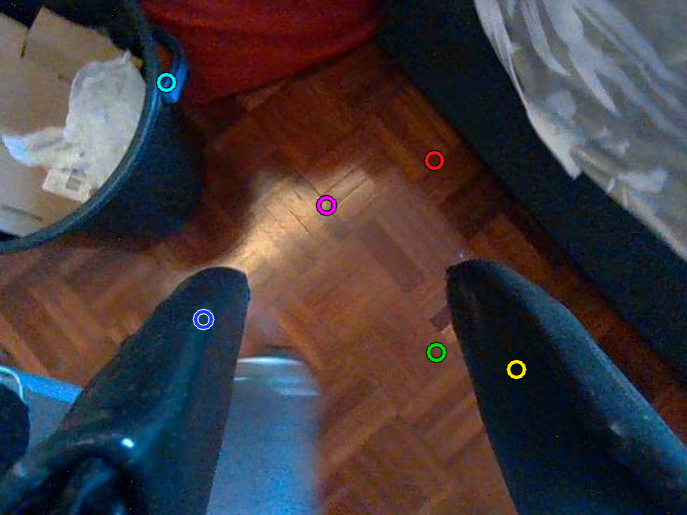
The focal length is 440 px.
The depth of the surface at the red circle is 0.66 m.
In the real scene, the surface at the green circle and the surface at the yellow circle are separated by 0.61 m, point to point.
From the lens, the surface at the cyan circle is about 0.47 m away.
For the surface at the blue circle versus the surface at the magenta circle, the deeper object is the surface at the magenta circle.
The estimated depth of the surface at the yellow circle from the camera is 0.07 m.
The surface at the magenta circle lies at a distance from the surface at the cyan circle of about 0.28 m.
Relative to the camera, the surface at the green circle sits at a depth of 0.65 m.
